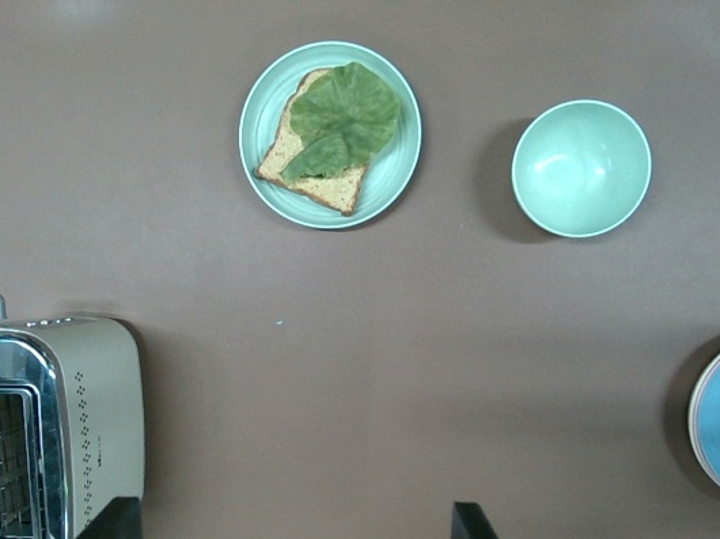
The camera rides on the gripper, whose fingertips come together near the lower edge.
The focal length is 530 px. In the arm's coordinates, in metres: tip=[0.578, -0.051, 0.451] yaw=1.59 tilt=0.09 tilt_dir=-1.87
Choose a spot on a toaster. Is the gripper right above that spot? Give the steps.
Toaster: pixel (29, 450)
Going straight down, the gripper lands at: (356, 361)
Gap right in the picture ~ -0.291 m
Gap up in the picture ~ -0.056 m
Picture right, in the arm's axes = (cos(yaw), sin(yaw)) = (cos(1.59), sin(1.59)) = (-0.019, 1.000)
Picture up, in the arm's axes = (-sin(yaw), cos(yaw)) = (-1.000, -0.019)
Move = gap right * picture right + gap up * picture up = -0.291 * (-0.019, 1.000) + (-0.056) * (-1.000, -0.019) = (0.062, -0.290) m
New position = tip + move = (0.578, -0.051) + (0.062, -0.290) = (0.640, -0.341) m
Length of the move = sqrt(0.062**2 + (-0.290)**2) = 0.297 m
Lined up (within 0.02 m)? 0.297 >= 0.02, so no
